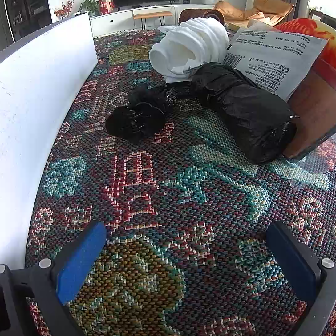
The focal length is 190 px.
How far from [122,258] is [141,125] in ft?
0.335

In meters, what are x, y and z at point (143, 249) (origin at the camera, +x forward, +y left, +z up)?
(0.110, 0.016, -0.050)

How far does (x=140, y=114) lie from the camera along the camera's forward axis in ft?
0.488

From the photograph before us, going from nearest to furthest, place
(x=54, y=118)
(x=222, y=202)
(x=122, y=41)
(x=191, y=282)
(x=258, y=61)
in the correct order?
(x=191, y=282)
(x=222, y=202)
(x=258, y=61)
(x=54, y=118)
(x=122, y=41)

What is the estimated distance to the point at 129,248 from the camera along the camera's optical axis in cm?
11.1

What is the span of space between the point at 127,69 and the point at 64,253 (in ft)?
0.846

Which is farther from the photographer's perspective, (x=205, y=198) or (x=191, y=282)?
(x=205, y=198)

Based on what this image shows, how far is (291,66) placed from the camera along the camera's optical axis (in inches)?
4.63

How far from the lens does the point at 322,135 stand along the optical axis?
110mm

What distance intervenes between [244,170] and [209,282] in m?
0.086

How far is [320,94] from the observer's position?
0.365 feet

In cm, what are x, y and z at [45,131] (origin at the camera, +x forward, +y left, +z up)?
(15.7, 12.1, 3.5)

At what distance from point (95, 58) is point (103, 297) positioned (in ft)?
1.123

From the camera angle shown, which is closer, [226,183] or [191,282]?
[191,282]

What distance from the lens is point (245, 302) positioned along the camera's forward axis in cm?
8.3

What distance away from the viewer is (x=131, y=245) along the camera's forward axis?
112mm

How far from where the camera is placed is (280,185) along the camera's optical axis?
0.421 ft
